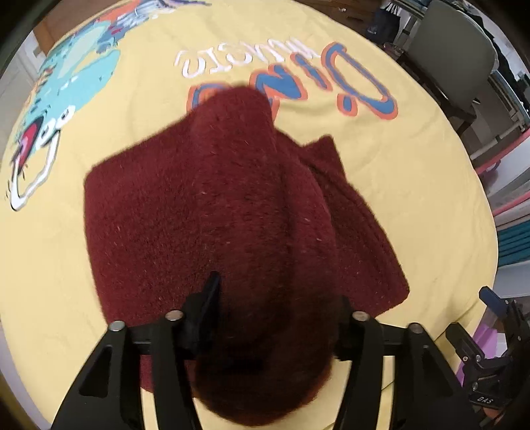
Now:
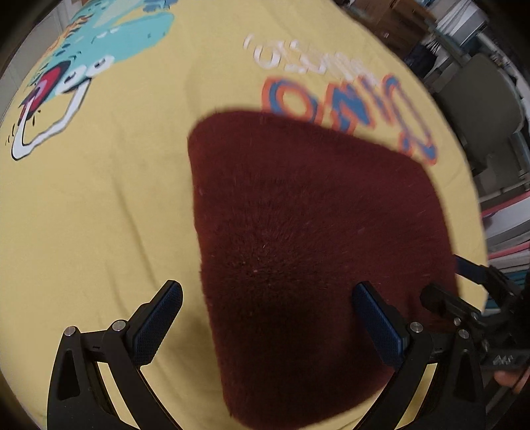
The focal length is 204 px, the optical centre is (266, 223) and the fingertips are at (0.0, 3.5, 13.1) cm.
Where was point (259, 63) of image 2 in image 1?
[187, 74]
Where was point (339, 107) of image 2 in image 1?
[264, 89]
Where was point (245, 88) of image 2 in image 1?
[171, 104]
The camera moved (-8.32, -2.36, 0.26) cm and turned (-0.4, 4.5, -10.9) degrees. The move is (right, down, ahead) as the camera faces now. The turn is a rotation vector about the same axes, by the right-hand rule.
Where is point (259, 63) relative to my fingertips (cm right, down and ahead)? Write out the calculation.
Same point in image 1: (187, 74)
Lens distortion: too large to triangulate
Estimated depth ≈ 21.5 cm
Right of the camera ≈ -0.9 cm
Down from the camera ≈ -22.0 cm
From the fingertips = (right, down, depth) - fingertips = (-0.9, -22.0, 21.5) - (0.0, 3.5, 13.1) = (-0.9, -25.5, 8.4) cm
Between the fingers? no
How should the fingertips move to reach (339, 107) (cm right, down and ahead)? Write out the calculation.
Same point in image 1: (264, 89)
Lens distortion: too large to triangulate
Estimated depth ≈ 22.0 cm
Right of the camera ≈ 9.5 cm
Down from the camera ≈ -15.1 cm
From the fingertips = (right, down, depth) - fingertips = (9.5, -15.1, 22.0) - (0.0, 3.5, 13.1) = (9.5, -18.6, 8.9) cm
Between the fingers? no
